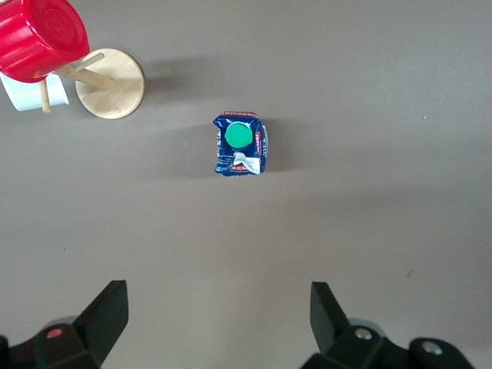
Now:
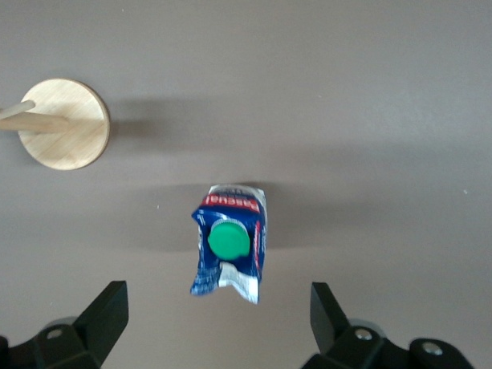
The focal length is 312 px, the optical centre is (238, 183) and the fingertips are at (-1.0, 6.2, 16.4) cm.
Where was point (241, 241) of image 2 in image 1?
[246, 134]
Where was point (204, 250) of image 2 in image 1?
[222, 144]
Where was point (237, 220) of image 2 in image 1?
[244, 122]
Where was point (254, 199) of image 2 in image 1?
[255, 115]
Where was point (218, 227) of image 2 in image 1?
[231, 126]
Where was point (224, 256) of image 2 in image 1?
[236, 146]
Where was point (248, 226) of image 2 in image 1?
[251, 125]
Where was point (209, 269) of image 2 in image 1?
[226, 156]
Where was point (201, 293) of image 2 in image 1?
[222, 171]
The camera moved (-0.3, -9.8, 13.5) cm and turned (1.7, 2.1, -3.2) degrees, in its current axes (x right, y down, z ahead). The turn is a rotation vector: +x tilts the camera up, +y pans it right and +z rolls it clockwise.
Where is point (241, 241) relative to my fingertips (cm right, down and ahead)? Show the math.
In image 1: (246, 134)
Lens distortion: small
Corrected for the turn = (246, 134) rotated by (-1.7, -2.1, 3.2) degrees = (237, 144)
Parallax in y = 144 - 241 = -97 px
Pixels from centre = 144 - 183 = -39 px
Depth = (focal length * move down - pixels from centre * move ahead) / parallax = (312 * (-9.8) - (-39) * 13.5) / (-97) = (-3057.6 - (-526.5)) / (-97) = -2531.1 / (-97) = 26.1 cm
Right of the camera = (x - centre x) * depth / focal length = (241 - 238) * 26.1 / 312 = 0.3 cm
Down from the camera = (y - centre y) * depth / focal length = (241 - 183) * 26.1 / 312 = 4.9 cm
From the fingertips = (right, down, depth) - fingertips = (0.3, 4.9, 26.1) - (-1.0, 6.2, 16.4) = (1.3, -1.3, 9.7) cm
Between the fingers? no
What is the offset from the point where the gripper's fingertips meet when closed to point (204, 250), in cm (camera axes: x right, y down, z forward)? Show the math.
In image 1: (222, 144)
Lens distortion: small
Corrected for the turn = (222, 144) rotated by (-1.7, -2.1, 3.2) degrees = (213, 152)
Parallax in y = 152 - 250 = -98 px
Pixels from centre = 152 - 183 = -31 px
Depth = (focal length * move down - pixels from centre * move ahead) / parallax = (312 * (-9.8) - (-31) * 13.5) / (-98) = (-3057.6 - (-418.5)) / (-98) = -2639.1 / (-98) = 26.9 cm
Right of the camera = (x - centre x) * depth / focal length = (204 - 238) * 26.9 / 312 = -2.9 cm
Down from the camera = (y - centre y) * depth / focal length = (250 - 183) * 26.9 / 312 = 5.8 cm
From the fingertips = (right, down, depth) - fingertips = (-2.9, 5.8, 26.9) - (-1.0, 6.2, 16.4) = (-1.9, -0.4, 10.5) cm
Between the fingers? no
